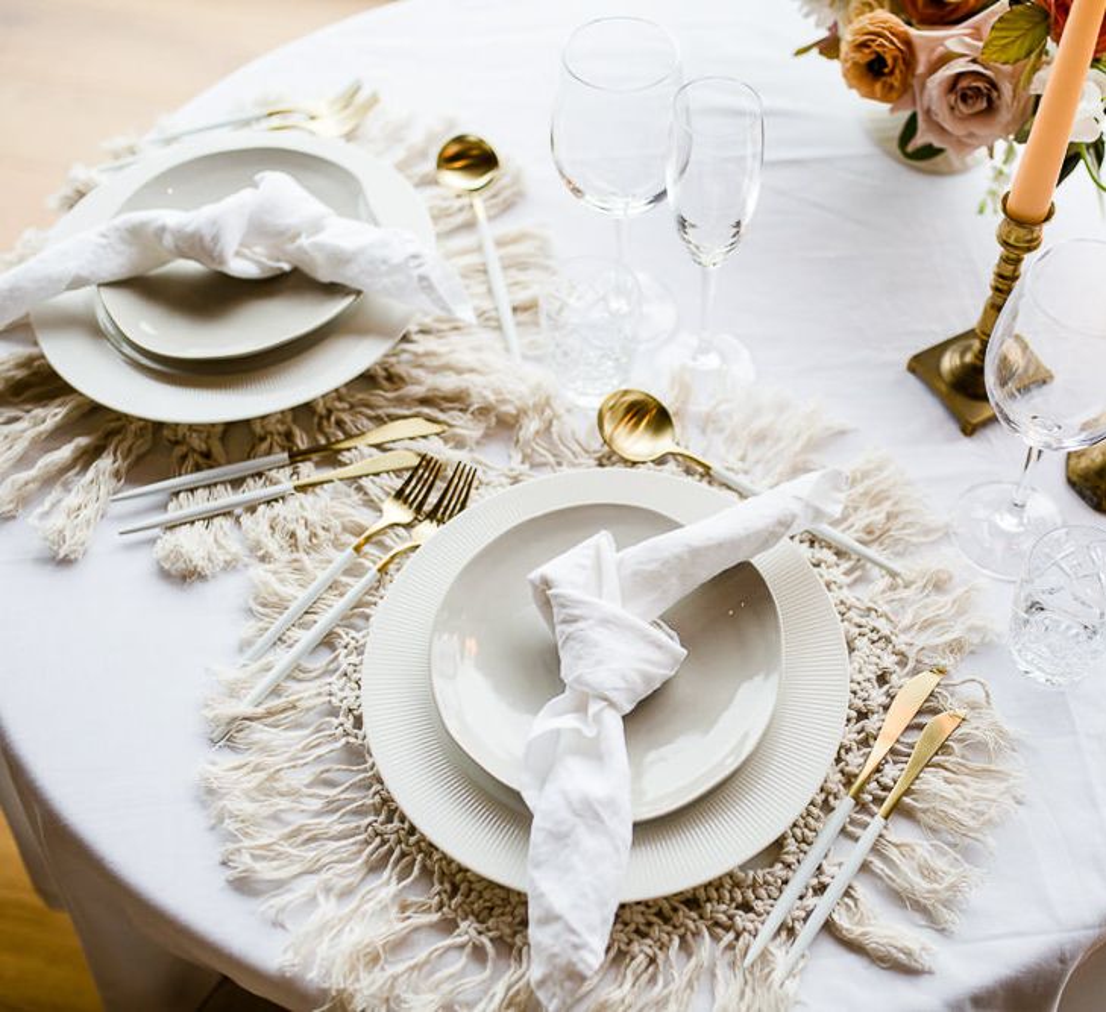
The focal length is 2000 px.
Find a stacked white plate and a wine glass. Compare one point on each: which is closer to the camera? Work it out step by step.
Stacked white plate: at (677, 738), depth ~ 103.9 cm
Wine glass: at (619, 132), depth ~ 117.4 cm
Compare the depths: 103.9 < 117.4
Closer: stacked white plate
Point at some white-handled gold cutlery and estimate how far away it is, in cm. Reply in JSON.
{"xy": [287, 457], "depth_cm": 120.8}
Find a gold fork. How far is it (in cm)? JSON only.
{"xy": [361, 586], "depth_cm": 114.0}
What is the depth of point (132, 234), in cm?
124.7
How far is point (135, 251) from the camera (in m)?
1.253
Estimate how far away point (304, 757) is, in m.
1.072
